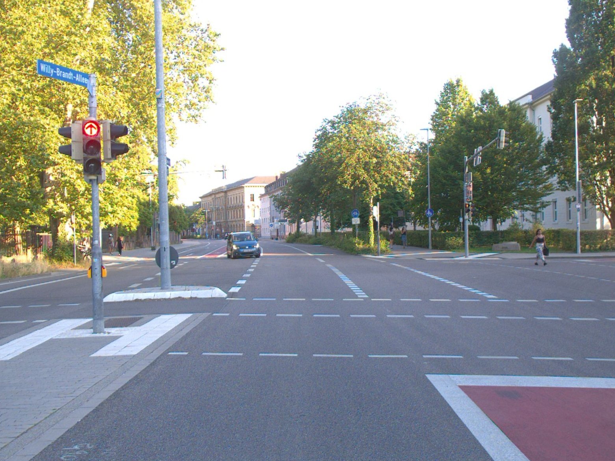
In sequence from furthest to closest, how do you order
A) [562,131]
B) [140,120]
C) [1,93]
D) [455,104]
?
[455,104] > [140,120] > [562,131] > [1,93]

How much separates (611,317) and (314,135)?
138ft

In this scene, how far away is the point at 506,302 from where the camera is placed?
47.5ft

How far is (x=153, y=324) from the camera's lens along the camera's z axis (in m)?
10.8

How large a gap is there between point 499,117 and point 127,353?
142 feet

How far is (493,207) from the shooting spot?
45151 millimetres

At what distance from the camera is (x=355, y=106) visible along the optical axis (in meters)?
51.7

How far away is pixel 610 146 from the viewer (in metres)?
39.1

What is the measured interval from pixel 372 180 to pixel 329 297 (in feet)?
92.9

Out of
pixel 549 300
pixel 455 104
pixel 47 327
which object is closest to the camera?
pixel 47 327

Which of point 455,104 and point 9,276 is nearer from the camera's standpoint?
point 9,276

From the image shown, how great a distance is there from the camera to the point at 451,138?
163ft

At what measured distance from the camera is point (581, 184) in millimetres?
41315

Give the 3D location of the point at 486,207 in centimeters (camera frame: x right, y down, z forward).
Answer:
(1373, -166, 4875)

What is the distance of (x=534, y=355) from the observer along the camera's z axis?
26.8ft

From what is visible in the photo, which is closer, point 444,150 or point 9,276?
point 9,276

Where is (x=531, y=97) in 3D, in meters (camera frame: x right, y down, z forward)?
(22.84, -12.93, 64.77)

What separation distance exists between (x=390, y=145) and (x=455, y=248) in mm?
9908

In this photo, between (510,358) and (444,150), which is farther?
(444,150)

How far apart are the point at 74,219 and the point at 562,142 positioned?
3271cm

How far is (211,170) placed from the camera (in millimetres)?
41403

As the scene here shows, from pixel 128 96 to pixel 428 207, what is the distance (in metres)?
22.7

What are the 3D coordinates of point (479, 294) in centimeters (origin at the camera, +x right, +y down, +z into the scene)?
(436, 156, 1613)
